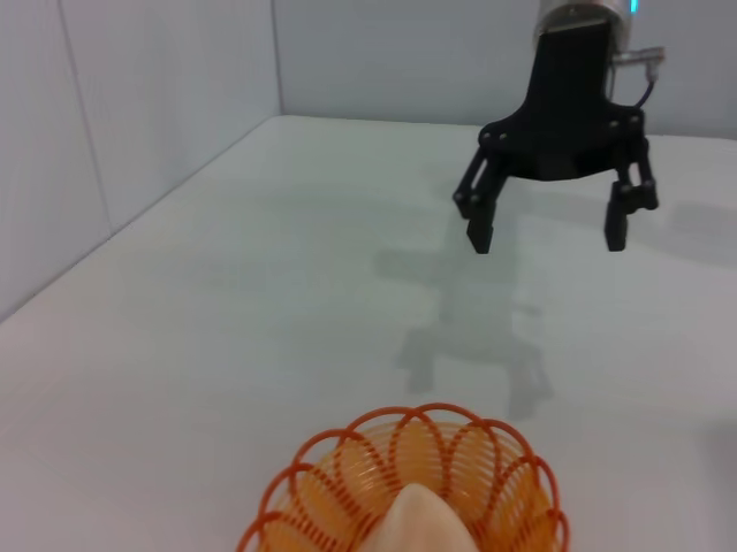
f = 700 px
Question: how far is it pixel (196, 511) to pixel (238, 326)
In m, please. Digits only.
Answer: 0.171

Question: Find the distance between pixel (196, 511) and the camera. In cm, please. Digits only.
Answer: 36.9

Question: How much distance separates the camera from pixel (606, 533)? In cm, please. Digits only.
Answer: 35.2

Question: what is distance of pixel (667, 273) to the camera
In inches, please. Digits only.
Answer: 22.4

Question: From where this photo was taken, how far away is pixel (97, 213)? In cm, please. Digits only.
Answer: 62.0

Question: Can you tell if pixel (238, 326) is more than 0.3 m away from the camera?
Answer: yes

